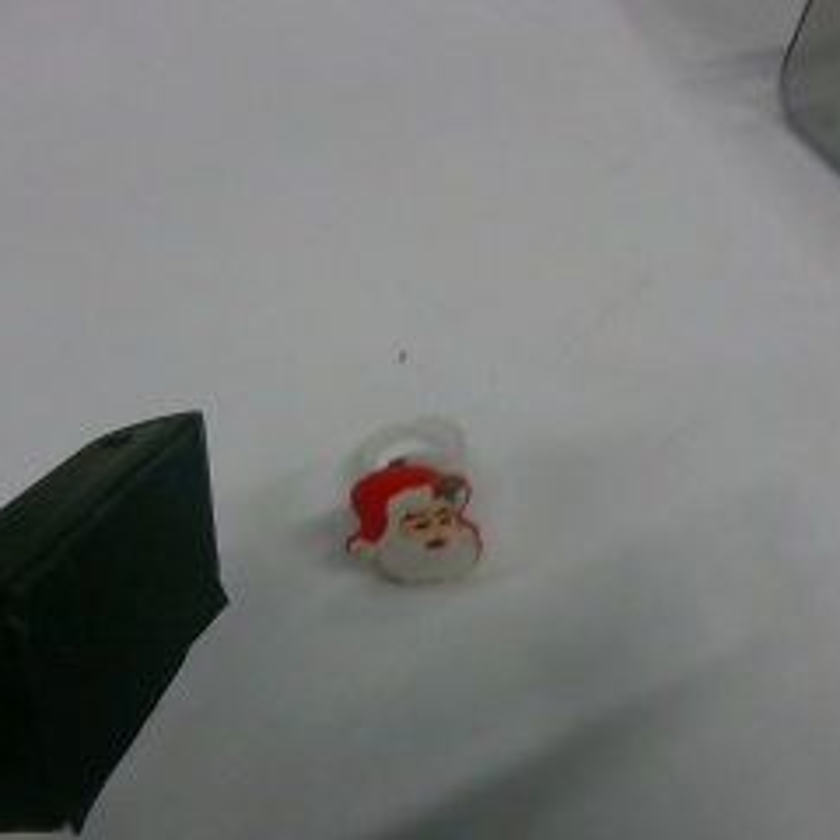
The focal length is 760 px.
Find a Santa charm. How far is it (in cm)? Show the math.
Location: (418, 537)
Endpoints: (359, 515), (472, 493)
Size in pixels = sqrt((472 - 359)**2 + (515 - 493)**2) = 115 px
Actual size ~ 1.9 cm
Distance from the camera = focal length * actual size / size in pixels = 760 * 1.9 / 115 = 12.6 cm
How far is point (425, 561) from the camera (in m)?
0.14
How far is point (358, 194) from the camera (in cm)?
19.8
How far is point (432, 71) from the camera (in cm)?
23.2
